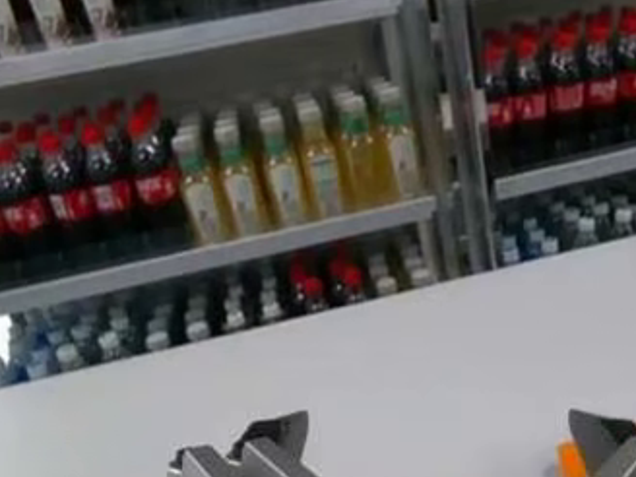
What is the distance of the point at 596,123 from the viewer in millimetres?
1171

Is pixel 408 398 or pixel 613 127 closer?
pixel 408 398

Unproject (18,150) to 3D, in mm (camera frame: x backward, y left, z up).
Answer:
(-1126, 486, 143)

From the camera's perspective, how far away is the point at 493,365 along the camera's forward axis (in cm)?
48.7

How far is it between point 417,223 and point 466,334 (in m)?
0.884

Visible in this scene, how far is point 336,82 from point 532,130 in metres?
0.439

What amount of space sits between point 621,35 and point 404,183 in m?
0.492

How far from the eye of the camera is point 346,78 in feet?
4.529

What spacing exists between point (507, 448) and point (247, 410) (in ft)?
0.681

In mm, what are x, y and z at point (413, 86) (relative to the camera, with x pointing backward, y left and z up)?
(-1140, -173, 270)

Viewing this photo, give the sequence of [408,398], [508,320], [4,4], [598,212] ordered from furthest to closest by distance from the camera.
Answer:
[598,212] → [4,4] → [508,320] → [408,398]

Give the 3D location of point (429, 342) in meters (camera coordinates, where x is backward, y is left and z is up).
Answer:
(-0.538, -0.096, -0.089)

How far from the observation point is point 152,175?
1.118 metres

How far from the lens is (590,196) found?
1.340 metres

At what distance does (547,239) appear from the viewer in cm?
123.1

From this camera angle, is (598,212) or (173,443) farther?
(598,212)

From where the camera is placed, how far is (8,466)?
1.667ft

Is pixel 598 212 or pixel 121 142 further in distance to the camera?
pixel 598 212

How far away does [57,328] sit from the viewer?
4.344 ft

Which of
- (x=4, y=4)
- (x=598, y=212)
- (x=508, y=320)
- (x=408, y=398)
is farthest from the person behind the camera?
(x=598, y=212)

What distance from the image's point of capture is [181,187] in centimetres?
113.5

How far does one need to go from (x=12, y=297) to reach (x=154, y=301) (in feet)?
0.946

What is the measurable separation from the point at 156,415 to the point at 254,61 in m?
1.004
